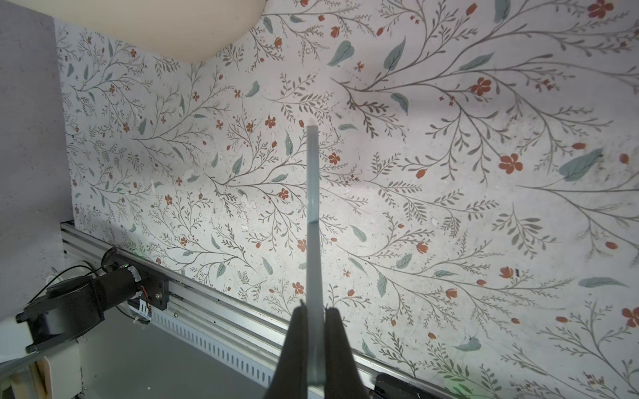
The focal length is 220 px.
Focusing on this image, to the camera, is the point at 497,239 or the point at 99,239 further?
the point at 99,239

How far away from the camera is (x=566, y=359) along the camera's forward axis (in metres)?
0.221

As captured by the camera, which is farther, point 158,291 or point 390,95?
point 158,291

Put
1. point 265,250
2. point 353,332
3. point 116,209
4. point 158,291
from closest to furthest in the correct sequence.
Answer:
point 353,332
point 265,250
point 158,291
point 116,209

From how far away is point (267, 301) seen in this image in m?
0.357

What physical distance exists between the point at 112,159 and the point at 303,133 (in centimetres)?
44.3

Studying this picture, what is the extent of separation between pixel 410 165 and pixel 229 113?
264 millimetres

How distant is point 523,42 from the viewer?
0.202 m

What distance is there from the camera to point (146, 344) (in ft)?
1.673

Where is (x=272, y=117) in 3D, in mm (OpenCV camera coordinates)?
(-62, -100, 310)

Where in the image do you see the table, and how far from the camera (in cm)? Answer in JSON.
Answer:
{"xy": [449, 173], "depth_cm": 23.8}

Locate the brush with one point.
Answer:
(313, 180)

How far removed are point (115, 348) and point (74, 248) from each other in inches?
10.35

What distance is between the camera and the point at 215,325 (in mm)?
410

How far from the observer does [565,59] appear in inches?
7.61

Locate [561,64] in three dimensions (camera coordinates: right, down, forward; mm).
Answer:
(213, -107, 195)

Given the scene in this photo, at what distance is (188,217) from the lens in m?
0.400

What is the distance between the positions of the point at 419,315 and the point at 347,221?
0.135 metres

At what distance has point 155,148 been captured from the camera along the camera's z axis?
1.344 feet
